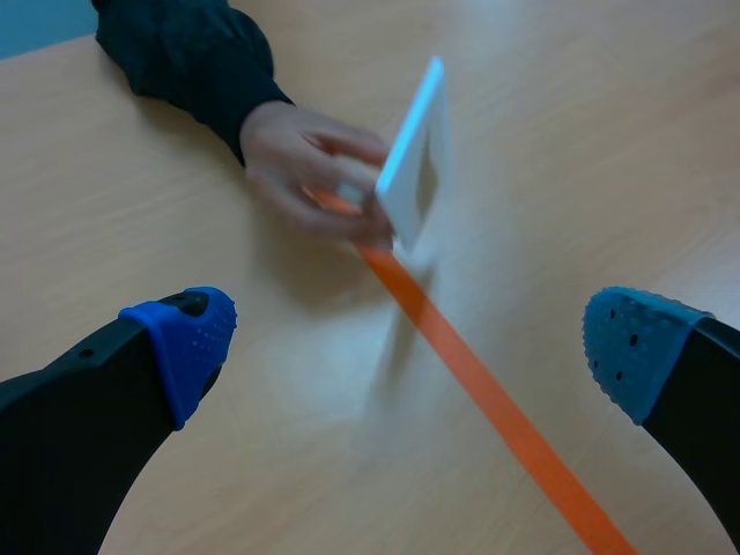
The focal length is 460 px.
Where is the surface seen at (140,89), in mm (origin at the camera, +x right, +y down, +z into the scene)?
(-197, -166, 380)

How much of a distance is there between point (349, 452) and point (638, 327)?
0.197m

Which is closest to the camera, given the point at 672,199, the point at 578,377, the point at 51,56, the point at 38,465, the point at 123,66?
the point at 38,465

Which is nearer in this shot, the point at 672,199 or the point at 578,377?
the point at 578,377

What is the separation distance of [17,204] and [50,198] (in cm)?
2.3

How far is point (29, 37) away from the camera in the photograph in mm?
478

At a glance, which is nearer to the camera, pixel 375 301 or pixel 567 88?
pixel 375 301

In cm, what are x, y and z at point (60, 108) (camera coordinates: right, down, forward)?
(-27.9, -15.9, 40.1)

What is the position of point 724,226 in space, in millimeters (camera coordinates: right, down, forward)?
(258, -45, 332)

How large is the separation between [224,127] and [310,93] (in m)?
0.115

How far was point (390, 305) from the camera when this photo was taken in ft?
0.985

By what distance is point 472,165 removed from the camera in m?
0.362

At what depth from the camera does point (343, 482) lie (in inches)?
9.70

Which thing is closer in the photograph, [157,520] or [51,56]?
[157,520]

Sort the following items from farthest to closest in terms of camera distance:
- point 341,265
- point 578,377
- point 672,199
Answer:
point 672,199, point 341,265, point 578,377

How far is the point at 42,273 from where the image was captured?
0.314 metres

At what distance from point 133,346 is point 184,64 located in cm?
32.8

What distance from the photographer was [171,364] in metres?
0.089

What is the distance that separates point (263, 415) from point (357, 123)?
0.253 m

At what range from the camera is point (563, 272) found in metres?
0.312

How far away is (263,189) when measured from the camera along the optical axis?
0.289m

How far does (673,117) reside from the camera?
1.280 ft

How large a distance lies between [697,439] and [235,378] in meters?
0.243
